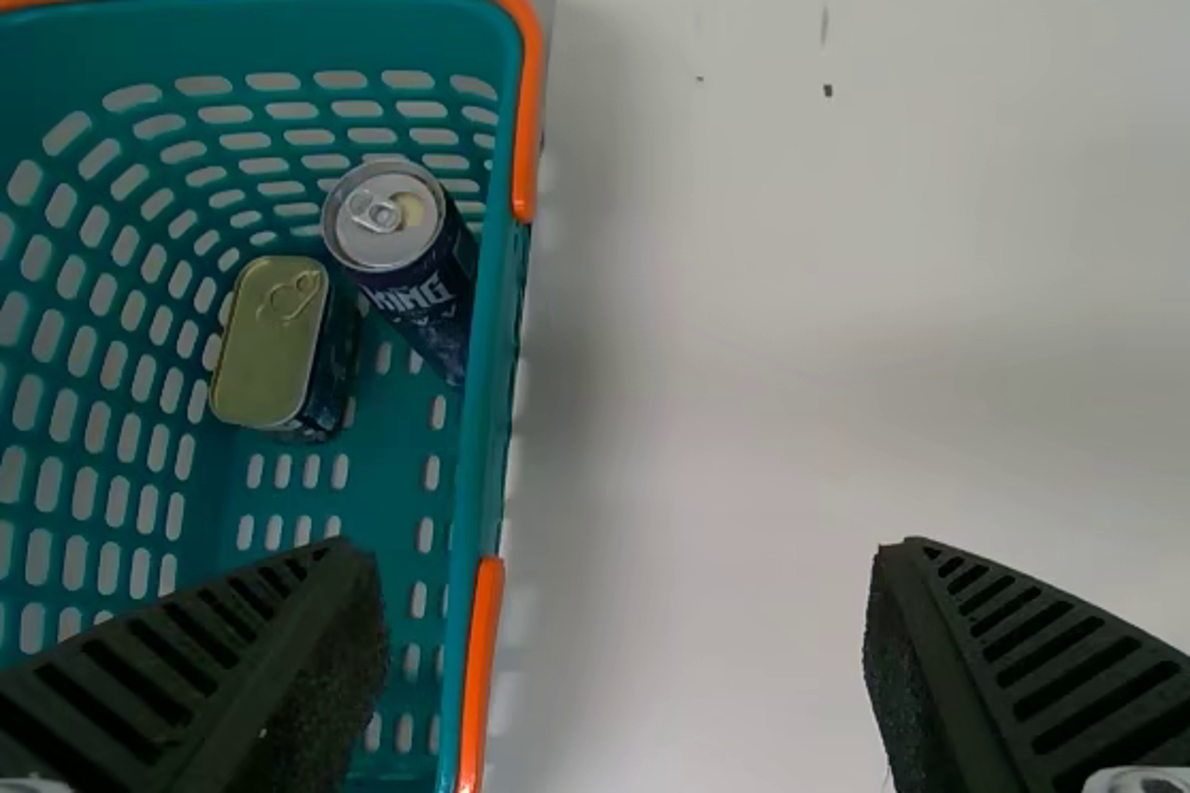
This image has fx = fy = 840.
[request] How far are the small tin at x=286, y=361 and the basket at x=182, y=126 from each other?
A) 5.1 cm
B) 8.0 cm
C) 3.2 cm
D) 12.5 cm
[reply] D
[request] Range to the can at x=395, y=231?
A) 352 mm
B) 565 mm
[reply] A
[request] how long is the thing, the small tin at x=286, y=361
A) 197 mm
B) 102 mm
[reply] B
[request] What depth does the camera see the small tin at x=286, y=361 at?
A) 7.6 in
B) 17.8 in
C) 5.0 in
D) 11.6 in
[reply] B
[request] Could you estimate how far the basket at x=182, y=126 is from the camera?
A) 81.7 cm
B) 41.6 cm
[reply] B
